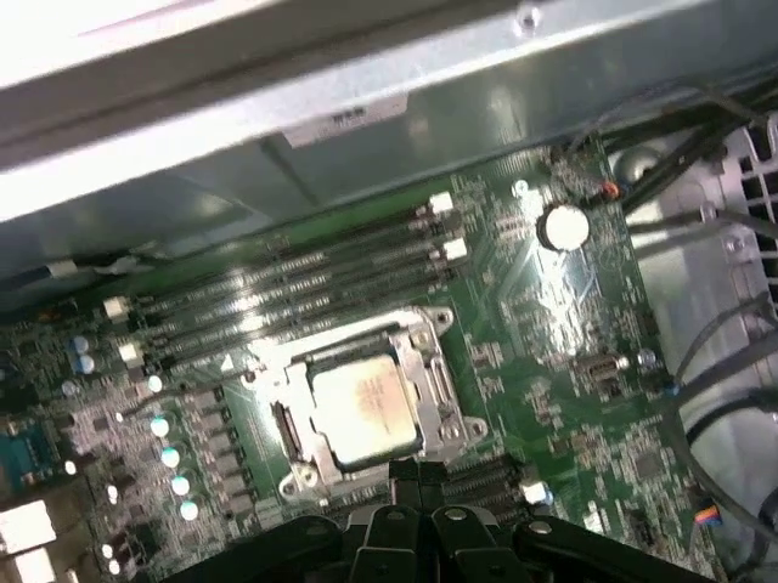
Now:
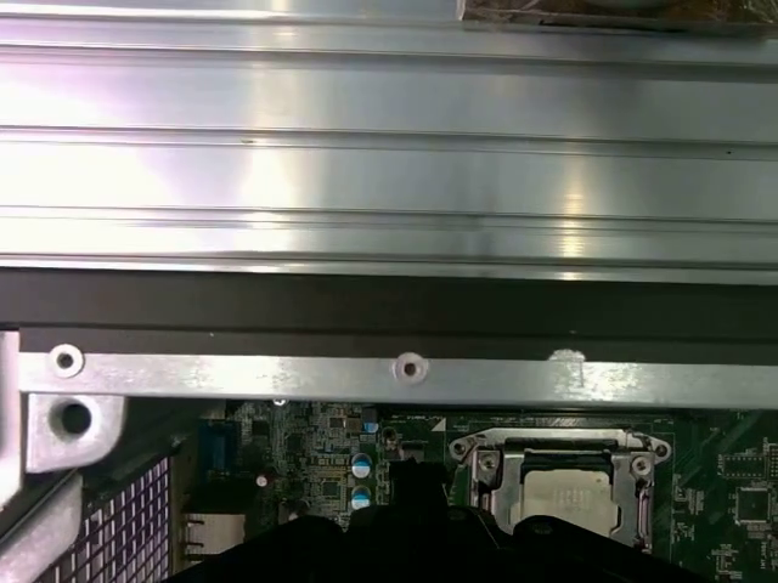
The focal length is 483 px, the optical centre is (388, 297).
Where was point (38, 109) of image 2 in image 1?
out of view
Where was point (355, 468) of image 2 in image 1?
[154, 426]
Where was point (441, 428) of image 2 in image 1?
[229, 365]
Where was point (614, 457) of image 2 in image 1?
[392, 338]
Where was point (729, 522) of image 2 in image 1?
[533, 363]
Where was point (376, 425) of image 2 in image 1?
[163, 381]
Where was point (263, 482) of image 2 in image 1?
[73, 468]
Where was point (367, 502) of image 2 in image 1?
[177, 454]
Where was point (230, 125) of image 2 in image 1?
out of view
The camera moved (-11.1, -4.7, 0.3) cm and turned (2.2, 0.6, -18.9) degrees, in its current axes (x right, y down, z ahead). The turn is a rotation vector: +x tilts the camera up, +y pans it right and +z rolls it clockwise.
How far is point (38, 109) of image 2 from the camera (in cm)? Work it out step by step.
Match in image 1: out of view, so can't triangulate
Estimated depth ~ 22.7 cm
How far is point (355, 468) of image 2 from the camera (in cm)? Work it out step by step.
Match in image 1: (154, 426)
Lens distortion: small
Without the rotation = (154, 426) rotated by (-2.2, -0.6, 18.9) degrees = (113, 361)
Shift in x = 113 - 355 = -242 px
Pixels from centre = 113 - 388 = -275 px
Depth = (focal length * move right - pixels from centre * move ahead) / shift = (483 * (-11.1) - (-275) * 0.3) / (-242) = (-5361.3 - (-82.5)) / (-242) = -5278.8 / (-242) = 21.8 cm
